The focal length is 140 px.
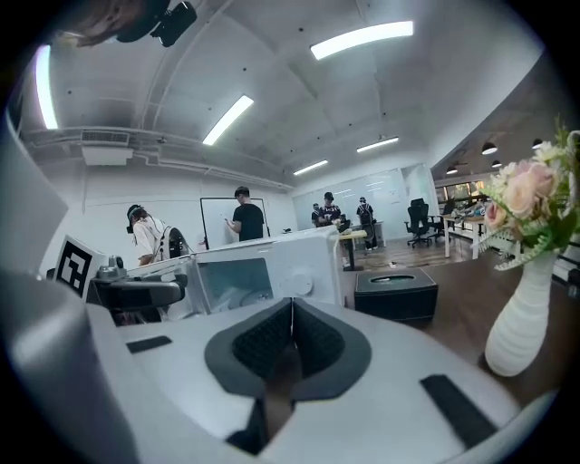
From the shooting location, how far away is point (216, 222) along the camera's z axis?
6.253 ft

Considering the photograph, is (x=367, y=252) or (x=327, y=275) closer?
(x=327, y=275)

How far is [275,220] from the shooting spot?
5.09 m

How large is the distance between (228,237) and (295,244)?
2.06 m

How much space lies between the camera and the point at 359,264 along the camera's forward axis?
2786 mm

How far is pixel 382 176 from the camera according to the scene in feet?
13.48

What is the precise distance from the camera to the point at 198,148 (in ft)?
8.91

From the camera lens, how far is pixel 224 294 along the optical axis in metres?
0.46

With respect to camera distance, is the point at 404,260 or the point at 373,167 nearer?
the point at 404,260

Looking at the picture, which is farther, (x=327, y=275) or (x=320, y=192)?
(x=320, y=192)

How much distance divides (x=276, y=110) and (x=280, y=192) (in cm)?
320.0

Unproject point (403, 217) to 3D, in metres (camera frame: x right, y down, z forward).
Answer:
(3.748, -0.468, 3.868)

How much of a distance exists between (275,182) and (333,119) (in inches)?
110.77

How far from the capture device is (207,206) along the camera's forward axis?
71.88 inches

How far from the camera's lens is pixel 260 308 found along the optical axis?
8.8 centimetres

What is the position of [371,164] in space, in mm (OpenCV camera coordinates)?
(2830, -2430, 4255)

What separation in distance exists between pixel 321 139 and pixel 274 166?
1.89 m
